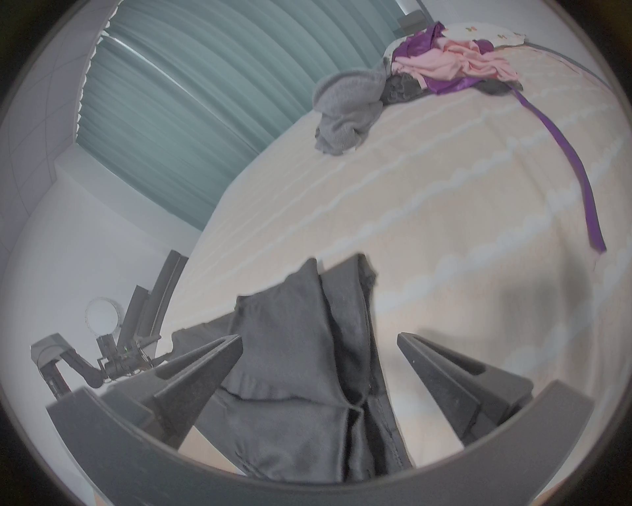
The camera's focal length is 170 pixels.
> Which one is closer to the lens, the spot at (350, 267) or the spot at (223, 394), in this image?
A) the spot at (223, 394)
B) the spot at (350, 267)
B) the spot at (350, 267)
> Between the spot at (264, 120) and the spot at (217, 219), what's closest to the camera?
A) the spot at (264, 120)
B) the spot at (217, 219)
B) the spot at (217, 219)
> From where this photo was taken, how far away is the spot at (448, 292)?
A) 0.02 m
B) 0.22 m
C) 0.05 m
D) 0.10 m
D) 0.10 m
> I'd like to know the distance between the spot at (223, 394) and the spot at (159, 263).
A) 1.33 m
B) 2.47 m
C) 4.59 m
B) 2.47 m
> Estimate the camera's range to the spot at (159, 263).
A) 0.91 m
B) 1.74 m
B) 1.74 m
> The spot at (264, 120) to the spot at (217, 219), how far?
A) 1.77 m
B) 5.87 m
C) 0.98 m
D) 3.23 m
C) 0.98 m
> Report the depth value at the spot at (171, 178).
A) 2.50 m
B) 6.97 m
C) 1.50 m
D) 4.17 m
C) 1.50 m
